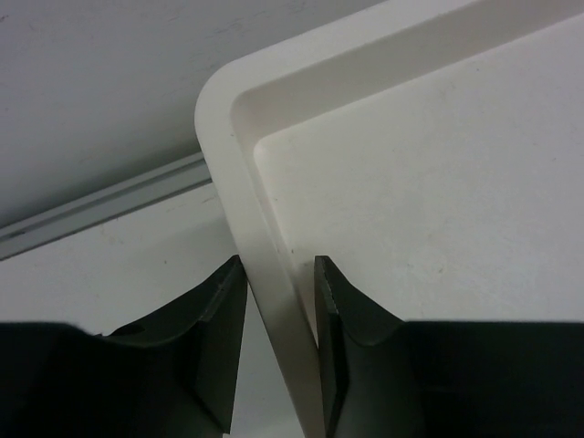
How far is it, along the gripper's heading, from the fingertips to the drawer box located at column 215, row 110? Answer in cm. Roughly is fine.
About 4 cm
Is the drawer box located at column 215, row 110 on the gripper's right or left side?
Left
